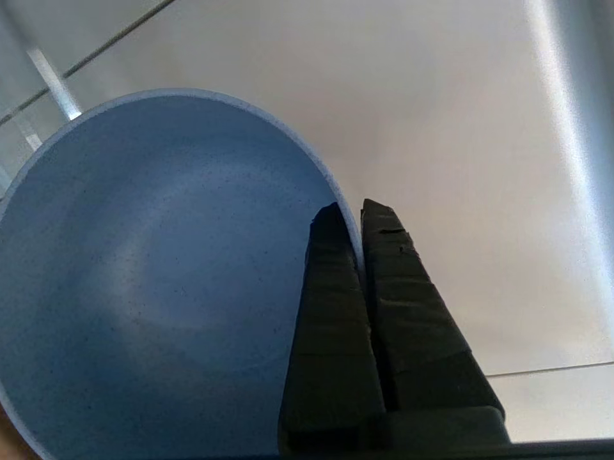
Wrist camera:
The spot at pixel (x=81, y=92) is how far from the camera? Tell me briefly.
In this image, the depth of the spot at pixel (x=81, y=92) is roughly 29.5 centimeters.
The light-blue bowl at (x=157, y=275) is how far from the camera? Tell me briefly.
In this image, the depth of the light-blue bowl at (x=157, y=275) is roughly 16.7 centimeters.
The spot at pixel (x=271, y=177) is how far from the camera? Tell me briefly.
In this image, the depth of the spot at pixel (x=271, y=177) is roughly 15.5 centimeters.
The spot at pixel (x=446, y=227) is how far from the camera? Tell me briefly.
In this image, the depth of the spot at pixel (x=446, y=227) is roughly 26.2 centimeters.
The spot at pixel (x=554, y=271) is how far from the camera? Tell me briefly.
In this image, the depth of the spot at pixel (x=554, y=271) is roughly 25.3 centimeters.
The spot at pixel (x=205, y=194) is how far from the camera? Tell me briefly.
In this image, the depth of the spot at pixel (x=205, y=194) is roughly 16.2 centimeters.
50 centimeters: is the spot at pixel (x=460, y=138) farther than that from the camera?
Nope
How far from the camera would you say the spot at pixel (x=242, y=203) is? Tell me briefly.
From the viewpoint of this photo, the spot at pixel (x=242, y=203) is 16.1 centimeters away.
